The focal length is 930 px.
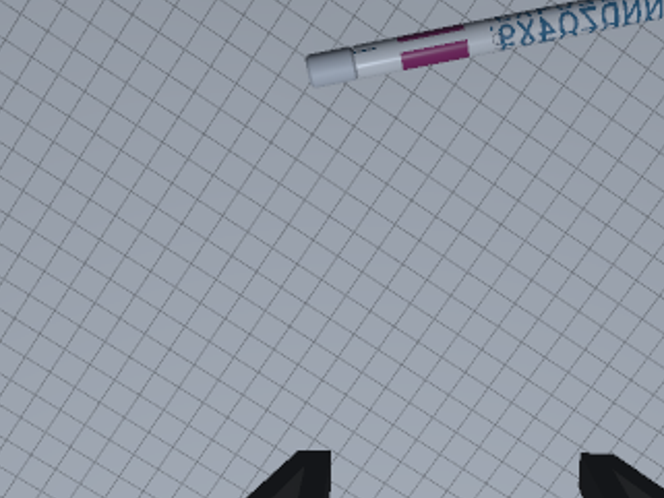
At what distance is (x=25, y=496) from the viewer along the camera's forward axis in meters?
0.315

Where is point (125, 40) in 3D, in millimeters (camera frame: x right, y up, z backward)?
(-62, 63, -280)

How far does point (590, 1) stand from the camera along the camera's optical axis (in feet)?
0.868

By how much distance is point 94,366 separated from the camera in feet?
0.997

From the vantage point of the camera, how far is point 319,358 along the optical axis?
300 millimetres

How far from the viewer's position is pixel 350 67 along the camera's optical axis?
0.884ft

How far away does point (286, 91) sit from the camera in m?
0.282

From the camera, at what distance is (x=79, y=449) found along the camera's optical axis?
1.018 ft

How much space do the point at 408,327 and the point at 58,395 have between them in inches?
4.51

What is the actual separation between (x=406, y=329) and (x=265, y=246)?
0.052 m

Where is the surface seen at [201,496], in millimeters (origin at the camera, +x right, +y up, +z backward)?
(-43, -81, -312)

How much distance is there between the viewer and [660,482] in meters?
0.306

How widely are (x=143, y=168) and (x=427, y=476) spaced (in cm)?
13.5
